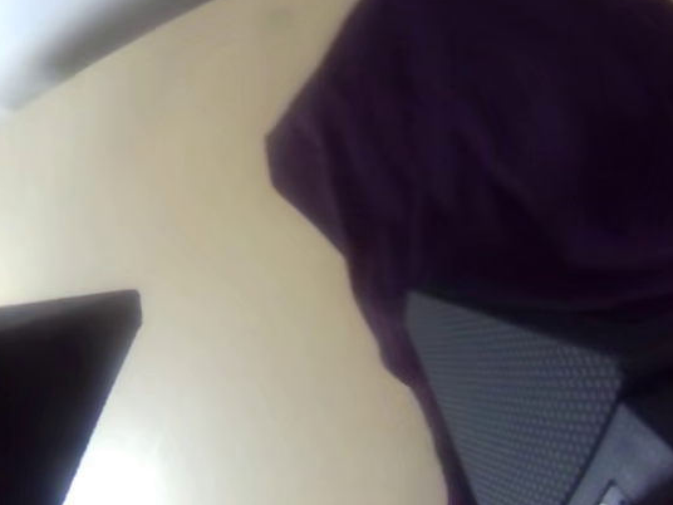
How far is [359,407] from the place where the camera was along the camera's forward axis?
256 millimetres

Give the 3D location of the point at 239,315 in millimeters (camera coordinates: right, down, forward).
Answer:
(-68, 46, 299)

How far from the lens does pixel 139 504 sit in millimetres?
407

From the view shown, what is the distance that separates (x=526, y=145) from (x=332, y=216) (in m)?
0.117

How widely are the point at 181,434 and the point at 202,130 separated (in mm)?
264

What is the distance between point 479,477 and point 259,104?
0.261 meters

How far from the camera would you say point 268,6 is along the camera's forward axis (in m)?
0.266

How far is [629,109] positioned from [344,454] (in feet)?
0.845

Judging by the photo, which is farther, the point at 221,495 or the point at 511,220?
the point at 221,495

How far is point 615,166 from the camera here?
0.166 m

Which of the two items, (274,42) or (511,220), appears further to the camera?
(274,42)

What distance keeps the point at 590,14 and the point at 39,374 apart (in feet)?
0.825

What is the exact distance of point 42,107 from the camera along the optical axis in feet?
1.509

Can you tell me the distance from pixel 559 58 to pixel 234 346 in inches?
10.85

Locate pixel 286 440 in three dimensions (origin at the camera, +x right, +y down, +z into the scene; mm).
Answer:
(-31, 135, 287)

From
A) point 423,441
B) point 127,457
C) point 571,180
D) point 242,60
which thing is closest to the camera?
point 571,180

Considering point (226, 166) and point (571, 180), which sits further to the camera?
point (226, 166)

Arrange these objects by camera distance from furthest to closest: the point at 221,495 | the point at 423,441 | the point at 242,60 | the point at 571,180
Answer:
the point at 221,495
the point at 242,60
the point at 423,441
the point at 571,180

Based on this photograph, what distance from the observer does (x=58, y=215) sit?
0.438m

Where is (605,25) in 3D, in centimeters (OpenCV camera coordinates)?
(14.0, -10.4, 16.3)

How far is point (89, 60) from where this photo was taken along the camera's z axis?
79.9 cm

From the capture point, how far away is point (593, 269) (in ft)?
0.534

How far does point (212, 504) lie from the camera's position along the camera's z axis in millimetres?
337
